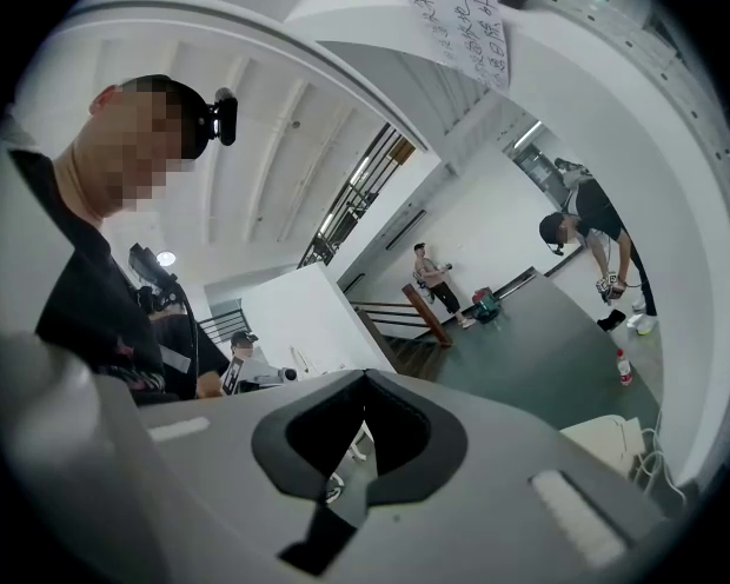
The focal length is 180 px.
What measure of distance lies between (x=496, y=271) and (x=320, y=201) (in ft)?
19.891

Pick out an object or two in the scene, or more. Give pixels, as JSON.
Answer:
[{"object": "bin", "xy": [609, 437]}]

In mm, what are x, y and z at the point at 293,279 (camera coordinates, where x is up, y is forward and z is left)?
(169, 2385, 997)

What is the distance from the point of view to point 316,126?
3.852m

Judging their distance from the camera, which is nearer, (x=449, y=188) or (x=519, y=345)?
(x=519, y=345)

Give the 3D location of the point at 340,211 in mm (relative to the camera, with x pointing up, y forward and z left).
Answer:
(1826, 3780, 553)

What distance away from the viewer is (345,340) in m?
2.014

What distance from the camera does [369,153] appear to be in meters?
2.852

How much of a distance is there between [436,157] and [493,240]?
6.383 feet

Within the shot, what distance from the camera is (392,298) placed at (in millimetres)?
4484

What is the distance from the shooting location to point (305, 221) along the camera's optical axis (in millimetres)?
6712

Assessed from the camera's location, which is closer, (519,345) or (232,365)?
(232,365)

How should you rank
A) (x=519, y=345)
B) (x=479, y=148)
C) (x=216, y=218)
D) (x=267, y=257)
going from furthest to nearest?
(x=267, y=257), (x=216, y=218), (x=479, y=148), (x=519, y=345)

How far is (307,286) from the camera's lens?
222.0cm

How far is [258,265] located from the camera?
5.881 m

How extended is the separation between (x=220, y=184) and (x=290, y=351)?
5.088 meters

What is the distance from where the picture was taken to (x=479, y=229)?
303.0 centimetres

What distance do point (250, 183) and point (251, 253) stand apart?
100.36 inches
